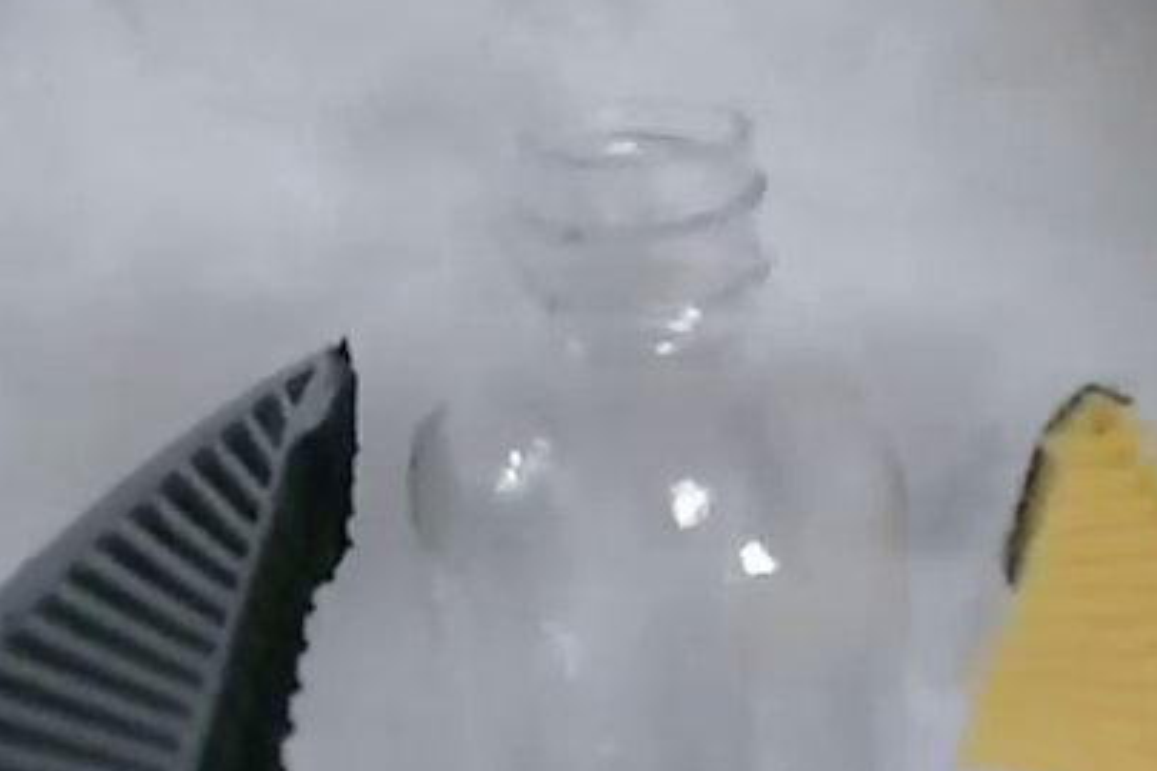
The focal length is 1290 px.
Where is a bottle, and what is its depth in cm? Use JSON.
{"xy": [667, 561], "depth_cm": 13.1}
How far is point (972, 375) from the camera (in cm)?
13.0
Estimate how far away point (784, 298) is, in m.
0.127
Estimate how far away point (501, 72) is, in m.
0.125
